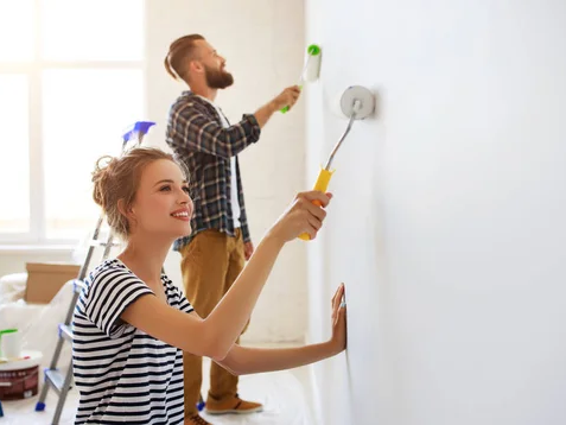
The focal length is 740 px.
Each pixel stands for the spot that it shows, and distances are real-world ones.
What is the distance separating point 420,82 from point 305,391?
268 centimetres

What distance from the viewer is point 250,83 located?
4344mm

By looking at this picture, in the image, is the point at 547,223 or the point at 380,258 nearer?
the point at 547,223

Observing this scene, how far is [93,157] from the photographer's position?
4759mm

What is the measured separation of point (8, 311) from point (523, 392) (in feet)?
11.6

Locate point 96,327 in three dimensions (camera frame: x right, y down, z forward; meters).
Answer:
(-0.32, 0.19, 1.27)

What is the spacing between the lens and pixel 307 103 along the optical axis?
12.5 ft

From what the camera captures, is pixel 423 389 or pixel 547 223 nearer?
pixel 547 223

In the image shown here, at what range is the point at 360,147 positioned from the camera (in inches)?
46.3

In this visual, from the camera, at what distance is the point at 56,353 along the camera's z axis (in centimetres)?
304

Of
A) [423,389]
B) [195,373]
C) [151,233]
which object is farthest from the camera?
[195,373]

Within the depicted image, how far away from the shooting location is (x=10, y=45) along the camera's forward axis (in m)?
4.75

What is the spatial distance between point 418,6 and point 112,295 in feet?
2.35

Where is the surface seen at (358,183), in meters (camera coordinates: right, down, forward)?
(0.12, -0.05, 1.21)

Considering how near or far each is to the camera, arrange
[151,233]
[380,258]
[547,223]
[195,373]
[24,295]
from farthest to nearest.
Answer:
[24,295]
[195,373]
[151,233]
[380,258]
[547,223]

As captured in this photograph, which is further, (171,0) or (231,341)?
(171,0)

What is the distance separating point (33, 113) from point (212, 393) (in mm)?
2578

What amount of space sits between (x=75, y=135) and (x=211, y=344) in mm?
3880

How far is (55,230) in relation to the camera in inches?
187

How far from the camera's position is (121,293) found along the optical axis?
1188mm

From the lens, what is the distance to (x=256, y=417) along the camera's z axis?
9.33 feet

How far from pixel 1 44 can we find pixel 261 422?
319 cm

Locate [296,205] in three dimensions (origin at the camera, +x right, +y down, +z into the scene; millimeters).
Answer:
(19, -10, 1106)
